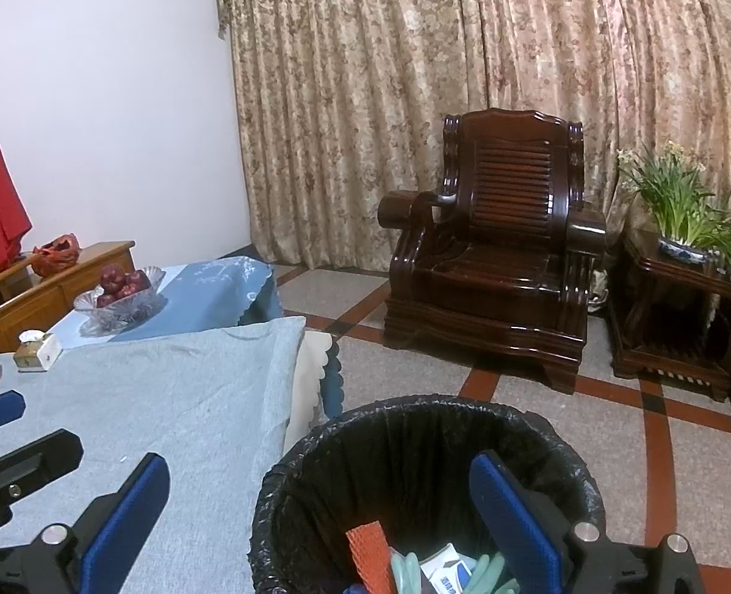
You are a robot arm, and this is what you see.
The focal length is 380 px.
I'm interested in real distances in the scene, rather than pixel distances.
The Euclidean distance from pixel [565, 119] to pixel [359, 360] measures 5.2 feet.
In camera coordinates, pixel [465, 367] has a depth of 4.6 feet.
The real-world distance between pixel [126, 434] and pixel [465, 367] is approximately 4.0 feet.
